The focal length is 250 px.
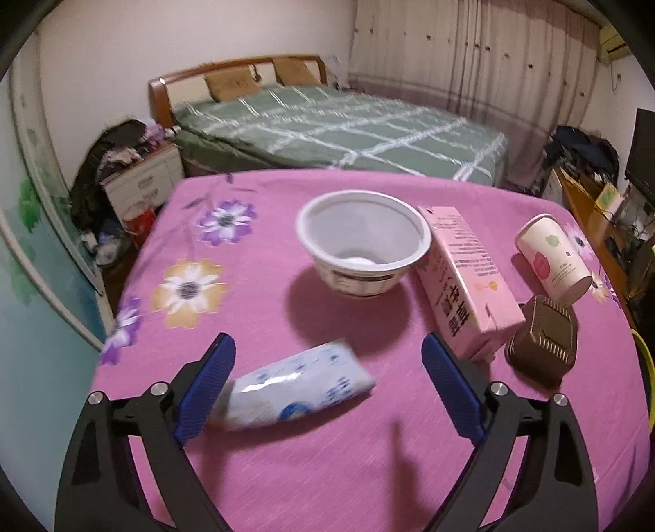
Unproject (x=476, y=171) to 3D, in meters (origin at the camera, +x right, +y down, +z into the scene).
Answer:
(0.571, -0.374, 0.777)

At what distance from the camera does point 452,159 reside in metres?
0.850

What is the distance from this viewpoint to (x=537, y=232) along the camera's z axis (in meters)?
0.190

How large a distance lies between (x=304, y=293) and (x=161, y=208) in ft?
5.974

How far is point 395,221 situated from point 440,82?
3087 millimetres

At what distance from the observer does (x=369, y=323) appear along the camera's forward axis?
0.584ft

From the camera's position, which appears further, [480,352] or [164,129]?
[164,129]

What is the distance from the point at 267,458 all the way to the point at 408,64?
342.1 cm

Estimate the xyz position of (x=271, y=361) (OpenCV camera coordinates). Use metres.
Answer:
(-0.035, 0.061, 0.156)

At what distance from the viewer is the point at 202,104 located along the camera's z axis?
1.490 m

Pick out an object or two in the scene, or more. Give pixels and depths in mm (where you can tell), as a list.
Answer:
- pink carton (467, 282): 140 mm
- light-blue wrapper (299, 389): 125 mm
- brown plastic tray (543, 340)
- white bowl (362, 246): 223 mm
- paper cup (551, 258)
- pink floral cloth (287, 471): 107 mm

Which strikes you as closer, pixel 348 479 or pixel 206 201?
pixel 348 479

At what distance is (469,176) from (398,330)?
808 millimetres

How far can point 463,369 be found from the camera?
0.247ft

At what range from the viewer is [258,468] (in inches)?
4.21

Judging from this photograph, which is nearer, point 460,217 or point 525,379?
point 525,379

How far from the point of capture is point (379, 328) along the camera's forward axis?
6.86 inches

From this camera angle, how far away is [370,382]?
0.450 ft
